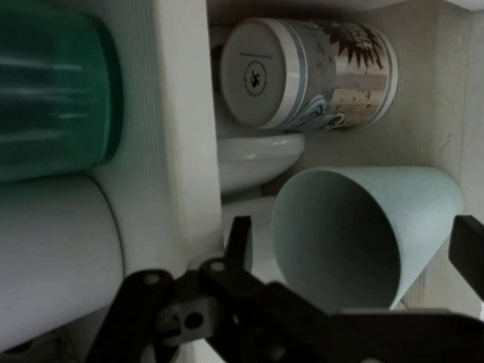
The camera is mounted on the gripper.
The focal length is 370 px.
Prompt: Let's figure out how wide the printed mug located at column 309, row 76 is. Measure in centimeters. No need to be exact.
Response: 7

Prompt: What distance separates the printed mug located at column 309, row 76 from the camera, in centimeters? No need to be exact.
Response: 23

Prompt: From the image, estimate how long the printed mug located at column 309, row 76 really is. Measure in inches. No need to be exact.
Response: 5

